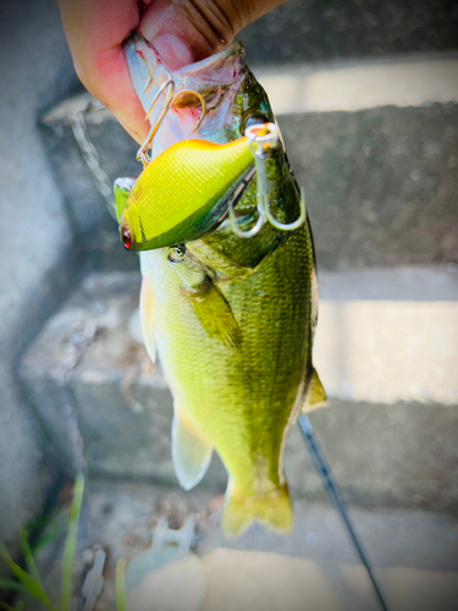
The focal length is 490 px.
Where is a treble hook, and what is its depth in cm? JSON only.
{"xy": [260, 157], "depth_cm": 12.3}
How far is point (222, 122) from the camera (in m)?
0.180
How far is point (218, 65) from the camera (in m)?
0.175
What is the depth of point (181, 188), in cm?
14.2
